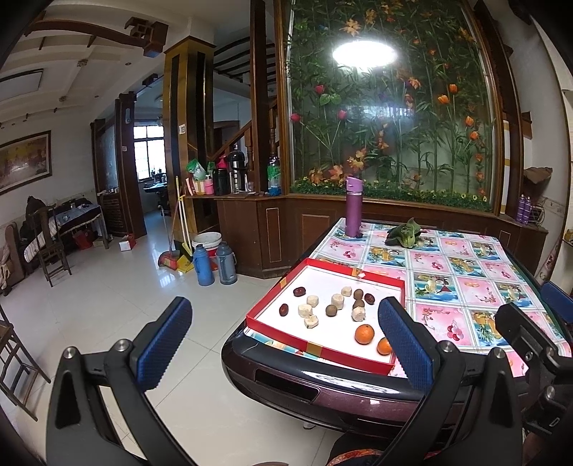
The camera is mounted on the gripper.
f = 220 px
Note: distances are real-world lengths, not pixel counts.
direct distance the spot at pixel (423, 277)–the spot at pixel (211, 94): 251.5 centimetres
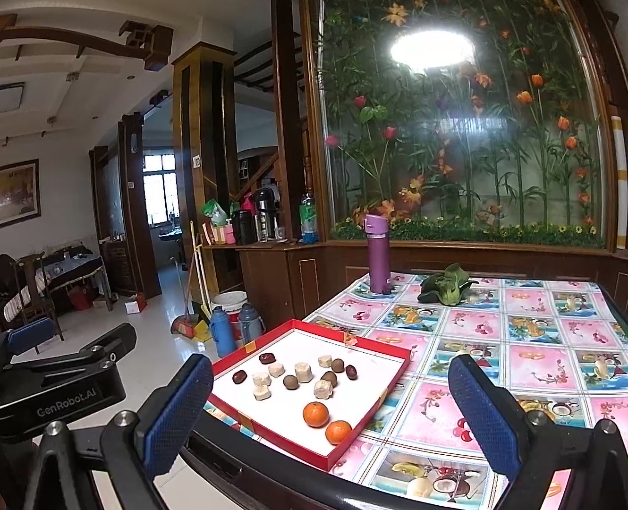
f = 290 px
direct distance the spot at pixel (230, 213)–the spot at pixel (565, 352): 227.8 centimetres
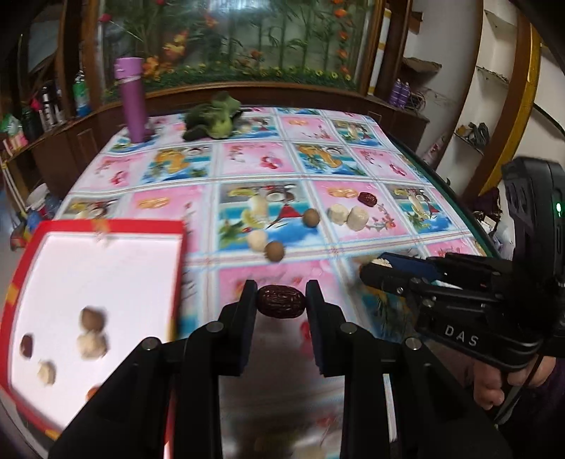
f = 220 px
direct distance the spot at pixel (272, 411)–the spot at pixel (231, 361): 11.4 centimetres
